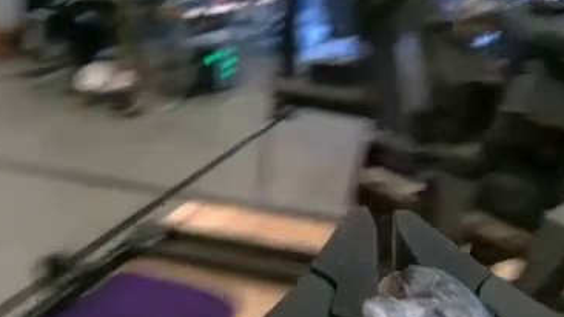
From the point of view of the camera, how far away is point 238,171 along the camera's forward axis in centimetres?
335.6

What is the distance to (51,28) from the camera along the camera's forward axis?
16.857ft

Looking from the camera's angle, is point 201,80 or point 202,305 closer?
point 202,305

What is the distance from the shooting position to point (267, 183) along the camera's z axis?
123.89 inches

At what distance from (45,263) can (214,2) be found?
503.6 cm

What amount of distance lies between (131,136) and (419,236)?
4128 millimetres

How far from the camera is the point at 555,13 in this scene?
32.1cm

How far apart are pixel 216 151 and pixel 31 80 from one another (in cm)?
300.6

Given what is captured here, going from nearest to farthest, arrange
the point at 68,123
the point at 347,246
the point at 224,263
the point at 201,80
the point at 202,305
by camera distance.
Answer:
the point at 347,246
the point at 202,305
the point at 224,263
the point at 68,123
the point at 201,80

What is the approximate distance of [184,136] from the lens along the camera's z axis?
403.7 centimetres

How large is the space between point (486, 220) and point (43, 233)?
2677 millimetres

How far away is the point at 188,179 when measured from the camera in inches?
128.19

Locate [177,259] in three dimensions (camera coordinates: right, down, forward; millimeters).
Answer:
(-141, 139, 715)

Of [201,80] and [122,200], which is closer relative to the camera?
[122,200]

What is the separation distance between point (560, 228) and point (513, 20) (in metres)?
0.144

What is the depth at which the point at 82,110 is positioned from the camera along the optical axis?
186.29 inches

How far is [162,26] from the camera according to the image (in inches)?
196.66

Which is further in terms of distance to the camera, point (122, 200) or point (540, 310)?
point (122, 200)

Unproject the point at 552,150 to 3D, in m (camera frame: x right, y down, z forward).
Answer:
(0.156, -0.005, 0.271)

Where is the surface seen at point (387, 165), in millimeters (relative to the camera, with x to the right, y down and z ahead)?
(68, 4, 313)

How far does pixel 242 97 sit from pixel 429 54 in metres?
4.730

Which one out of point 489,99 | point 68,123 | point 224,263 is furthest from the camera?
point 68,123

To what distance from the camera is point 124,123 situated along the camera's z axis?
4349 millimetres
